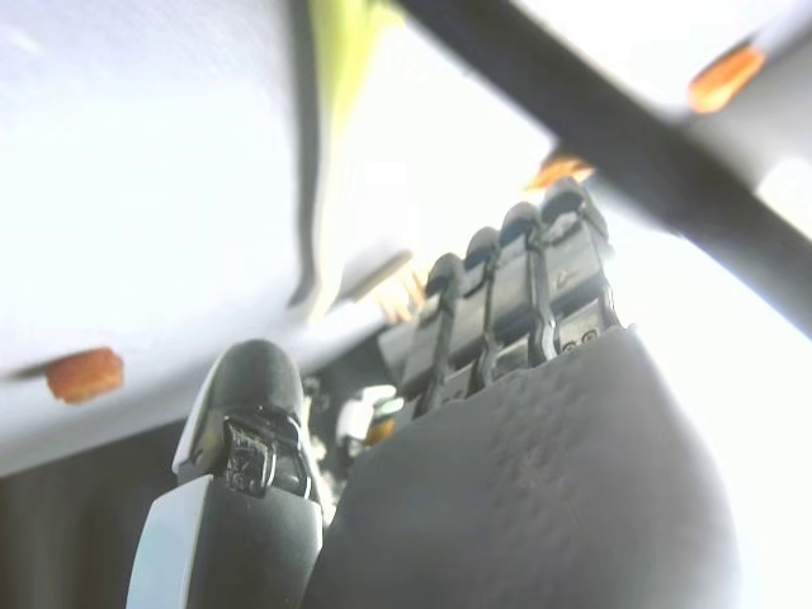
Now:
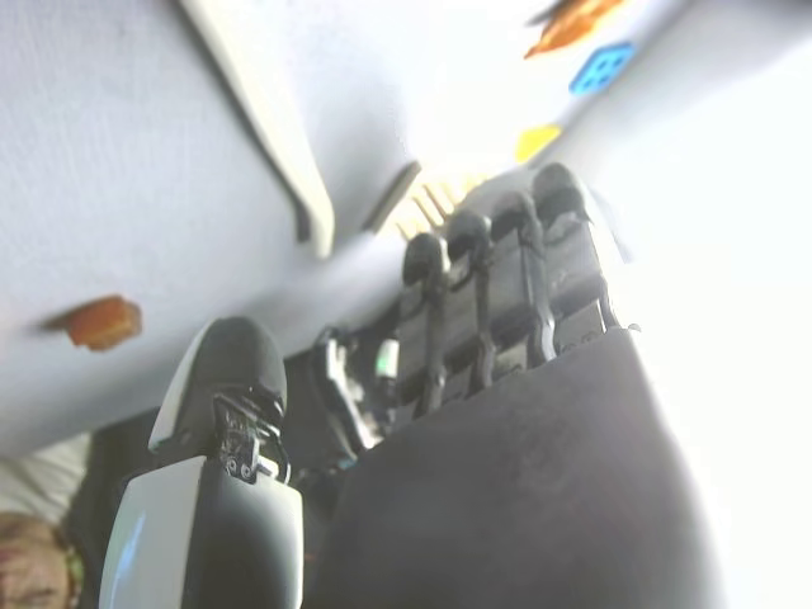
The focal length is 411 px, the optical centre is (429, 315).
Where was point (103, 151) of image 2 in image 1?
[182, 228]
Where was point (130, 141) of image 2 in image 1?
[209, 223]
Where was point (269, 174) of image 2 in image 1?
[299, 253]
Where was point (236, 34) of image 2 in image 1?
[342, 163]
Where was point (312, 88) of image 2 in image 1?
[368, 197]
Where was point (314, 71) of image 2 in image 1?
[375, 187]
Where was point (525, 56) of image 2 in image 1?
[525, 188]
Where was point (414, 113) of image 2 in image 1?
[427, 217]
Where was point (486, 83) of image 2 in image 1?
[485, 201]
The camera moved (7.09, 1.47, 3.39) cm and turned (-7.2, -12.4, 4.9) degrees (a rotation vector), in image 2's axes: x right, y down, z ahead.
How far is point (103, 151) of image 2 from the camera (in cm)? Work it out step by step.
Match in image 1: (182, 228)
Lens distortion: small
Without the rotation = (182, 228) rotated by (7.2, 12.4, -4.9) degrees = (277, 200)
Shift in x = 277 - 103 = 174 px
Pixels from centre = 277 - 429 = -152 px
Depth = (focal length * move right - pixels from centre * move ahead) / shift = (411 * 7.09 - (-152) * 3.39) / 174 = (2913.99 - (-515.28)) / 174 = 3429.27 / 174 = 19.7 cm
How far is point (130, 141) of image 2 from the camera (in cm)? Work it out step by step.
Match in image 1: (209, 223)
Lens distortion: small
Without the rotation = (209, 223) rotated by (7.2, 12.4, -4.9) degrees = (299, 192)
Shift in x = 299 - 130 = 169 px
Pixels from centre = 299 - 429 = -130 px
Depth = (focal length * move right - pixels from centre * move ahead) / shift = (411 * 7.09 - (-130) * 3.39) / 169 = (2913.99 - (-440.7)) / 169 = 3354.69 / 169 = 19.9 cm
